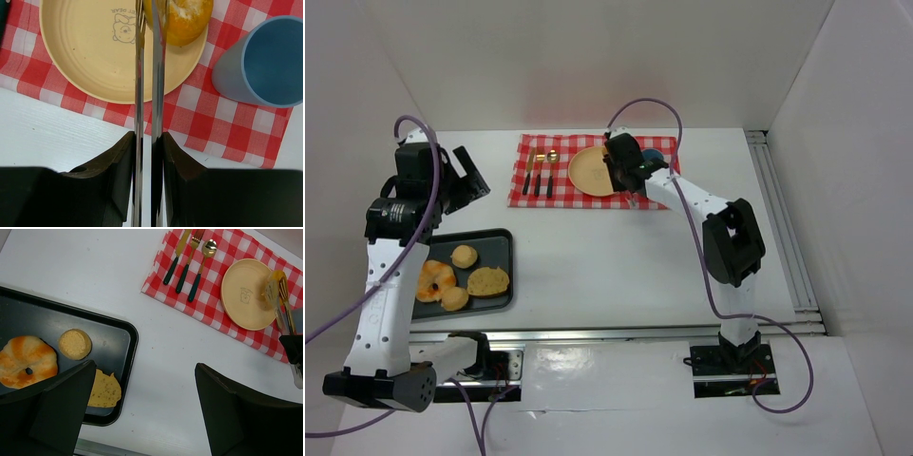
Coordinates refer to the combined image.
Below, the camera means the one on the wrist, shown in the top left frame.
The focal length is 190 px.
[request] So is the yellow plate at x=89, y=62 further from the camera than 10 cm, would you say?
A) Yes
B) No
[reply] A
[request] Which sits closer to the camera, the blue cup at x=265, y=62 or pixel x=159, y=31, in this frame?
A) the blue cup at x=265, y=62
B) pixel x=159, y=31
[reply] B
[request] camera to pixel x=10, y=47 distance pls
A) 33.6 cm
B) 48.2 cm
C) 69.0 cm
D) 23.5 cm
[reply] D
